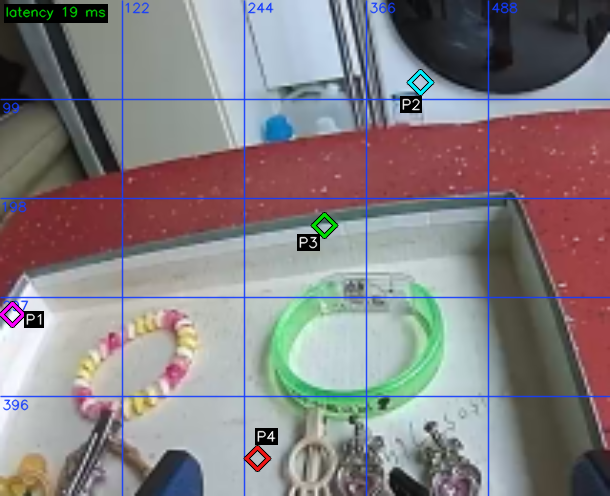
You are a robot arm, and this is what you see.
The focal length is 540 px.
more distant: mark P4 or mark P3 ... mark P3
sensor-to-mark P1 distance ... 29.3 centimeters
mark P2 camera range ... 116.5 centimeters
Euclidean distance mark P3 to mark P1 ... 19.6 centimeters
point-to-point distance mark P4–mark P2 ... 109.8 centimeters
